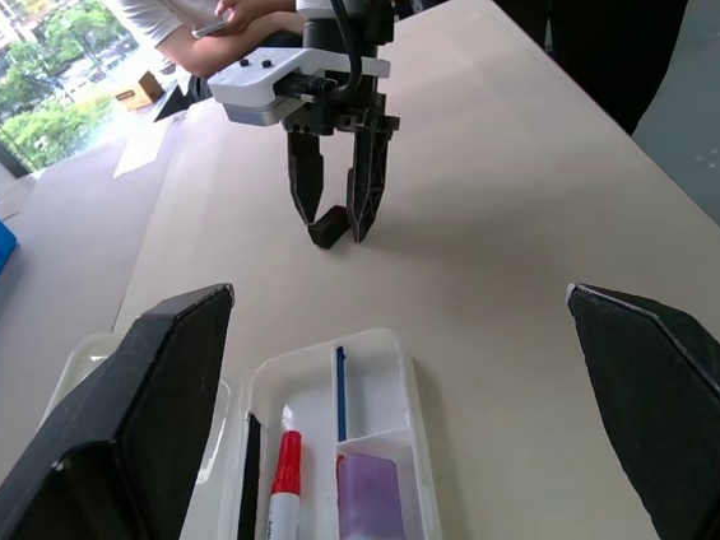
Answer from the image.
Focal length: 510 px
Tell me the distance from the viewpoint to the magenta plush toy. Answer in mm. I'd need a view that shows the magenta plush toy, and this one doesn't.
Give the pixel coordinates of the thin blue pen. (x=339, y=390)
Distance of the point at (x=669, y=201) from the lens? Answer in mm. about 283 millimeters
